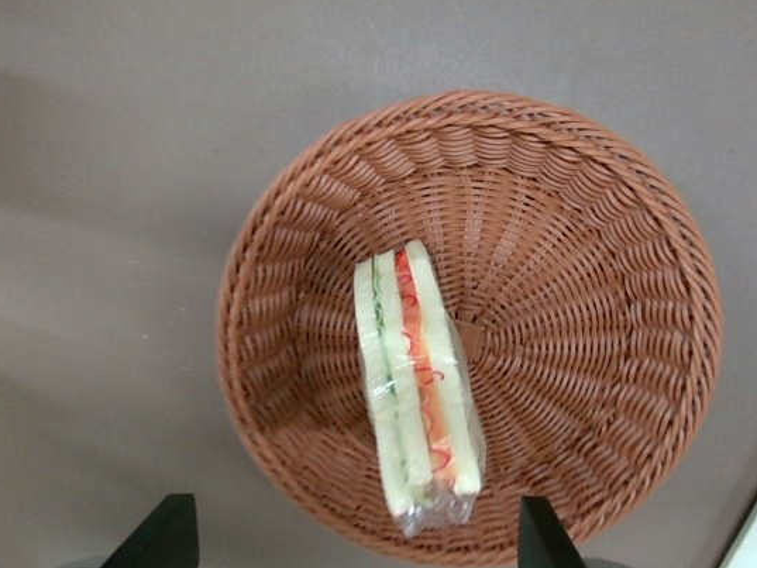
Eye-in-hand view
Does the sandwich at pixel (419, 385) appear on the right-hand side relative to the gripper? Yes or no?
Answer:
yes
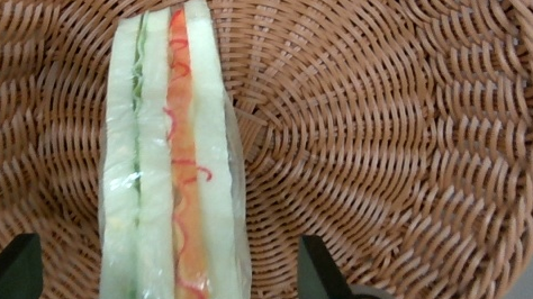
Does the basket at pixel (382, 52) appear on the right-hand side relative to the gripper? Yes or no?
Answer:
yes
